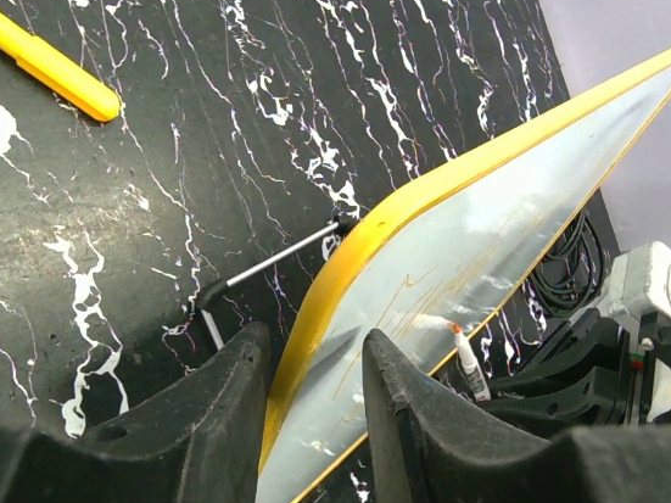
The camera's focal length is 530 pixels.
Let me know the depth of pixel [468, 140]. A rough figure will do. Don't use digits. fifty-seven centimetres
Let me know the depth of pixel [169, 267]. A rough figure will do. Don't use digits. thirty-three centimetres
Let me know the depth of pixel [637, 3]. A rough figure will do. Don't use digits. seventy-one centimetres
Let me know the depth of pixel [224, 277]. A rough figure will do. Don't use digits. thirty-six centimetres
Let me know the depth of pixel [72, 229]. A rough figure will do. Don't use digits. twenty-nine centimetres
Let me know the depth of pixel [247, 385]. A rough figure will do. Don't use digits. ten centimetres
